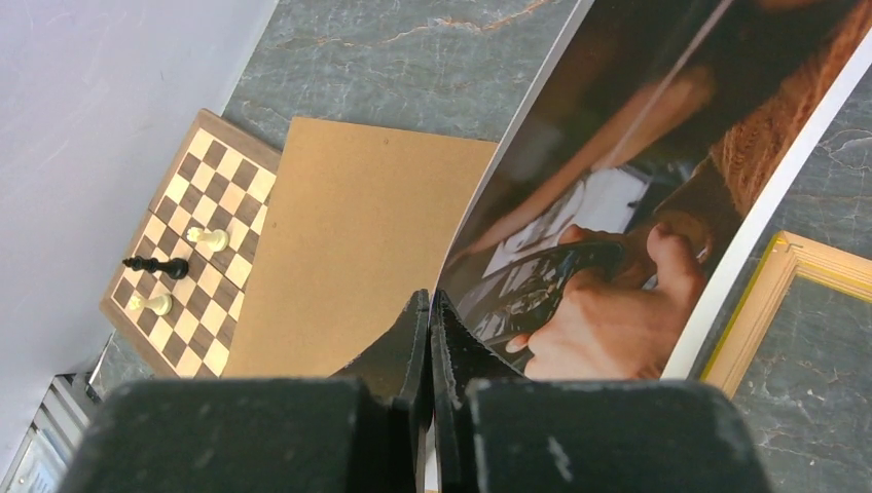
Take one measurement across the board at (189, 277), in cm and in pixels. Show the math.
True span ≈ 28.4 cm
Endpoints: (148, 363), (257, 141)
Span in the image = √((257 − 148)² + (363 − 141)²) = 247 px
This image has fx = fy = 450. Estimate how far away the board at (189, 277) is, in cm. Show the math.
Depth = focal length × true span / span in the image = 450 × 28.4 / 247 = 51.7 cm
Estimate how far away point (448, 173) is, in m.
0.398
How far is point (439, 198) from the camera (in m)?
0.397
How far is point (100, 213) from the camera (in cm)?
56.4
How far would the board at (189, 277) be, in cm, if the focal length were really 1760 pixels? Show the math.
Depth = focal length × true span / span in the image = 1760 × 28.4 / 247 = 202.4 cm
